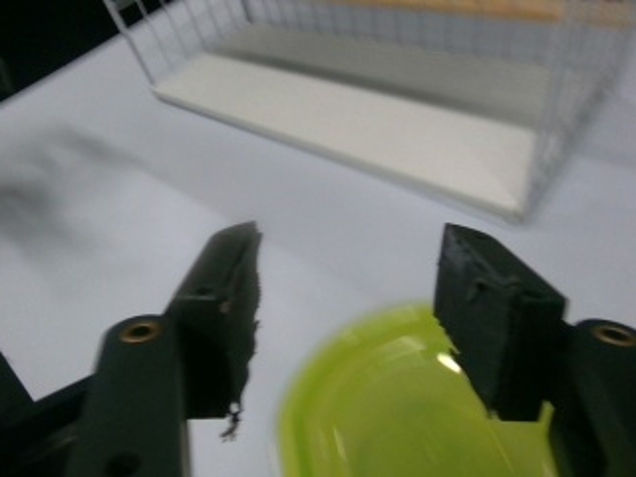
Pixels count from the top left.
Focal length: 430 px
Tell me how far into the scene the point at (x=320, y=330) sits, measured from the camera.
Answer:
~244 millimetres
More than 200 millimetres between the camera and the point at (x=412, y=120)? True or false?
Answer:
true
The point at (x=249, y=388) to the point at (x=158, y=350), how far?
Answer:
~178 millimetres
